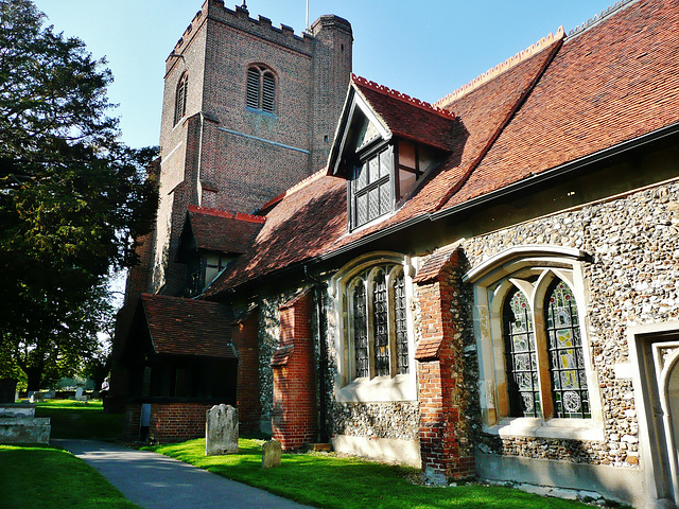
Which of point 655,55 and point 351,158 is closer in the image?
point 655,55

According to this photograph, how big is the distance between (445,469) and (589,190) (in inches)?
193

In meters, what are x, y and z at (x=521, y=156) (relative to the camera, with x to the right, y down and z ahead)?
(3.28, -1.77, 10.05)

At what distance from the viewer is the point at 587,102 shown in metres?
10.2

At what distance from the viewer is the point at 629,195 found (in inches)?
313

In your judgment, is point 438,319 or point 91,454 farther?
point 91,454

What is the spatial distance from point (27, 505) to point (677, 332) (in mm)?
8618

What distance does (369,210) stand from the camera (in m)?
13.2

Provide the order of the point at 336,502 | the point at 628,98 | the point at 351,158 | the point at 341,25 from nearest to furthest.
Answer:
the point at 336,502 < the point at 628,98 < the point at 351,158 < the point at 341,25

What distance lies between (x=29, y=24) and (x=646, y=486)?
19.5 metres

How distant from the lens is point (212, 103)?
25.9 metres

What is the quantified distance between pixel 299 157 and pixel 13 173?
1350cm

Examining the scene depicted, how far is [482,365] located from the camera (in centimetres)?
954

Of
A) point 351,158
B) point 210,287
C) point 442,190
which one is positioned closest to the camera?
point 442,190

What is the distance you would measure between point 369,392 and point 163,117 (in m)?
23.6

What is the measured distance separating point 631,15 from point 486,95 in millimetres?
3524

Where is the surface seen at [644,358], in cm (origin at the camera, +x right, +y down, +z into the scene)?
(404, 138, 740)

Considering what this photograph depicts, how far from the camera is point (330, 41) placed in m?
30.2

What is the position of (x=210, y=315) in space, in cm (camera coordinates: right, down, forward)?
(-395, 187, 1712)

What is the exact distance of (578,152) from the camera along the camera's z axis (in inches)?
337

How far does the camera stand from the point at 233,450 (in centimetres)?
1209

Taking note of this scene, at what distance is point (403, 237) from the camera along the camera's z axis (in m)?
11.4
